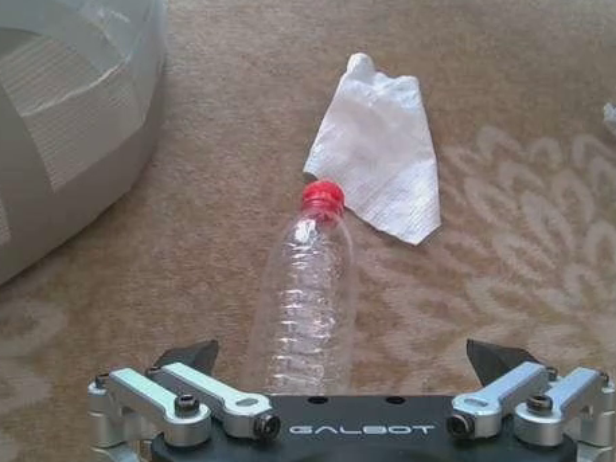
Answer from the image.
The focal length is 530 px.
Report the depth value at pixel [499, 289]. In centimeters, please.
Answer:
It's 40.0 cm away.
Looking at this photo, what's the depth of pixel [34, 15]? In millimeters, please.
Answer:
About 283 mm.
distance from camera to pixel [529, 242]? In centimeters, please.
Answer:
Its depth is about 43.2 cm.
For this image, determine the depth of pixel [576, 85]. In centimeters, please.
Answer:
It's about 58.0 cm away.
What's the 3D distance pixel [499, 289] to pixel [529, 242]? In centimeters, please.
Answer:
It's about 6.0 cm.
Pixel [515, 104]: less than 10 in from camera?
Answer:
no
